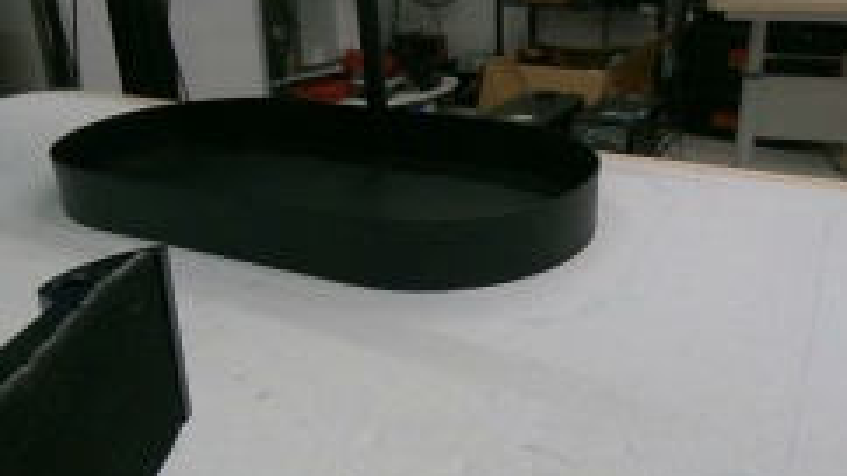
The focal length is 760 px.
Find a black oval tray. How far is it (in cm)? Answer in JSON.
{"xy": [355, 218], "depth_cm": 29.3}
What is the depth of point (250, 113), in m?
0.482
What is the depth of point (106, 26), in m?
1.611
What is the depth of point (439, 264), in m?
0.294
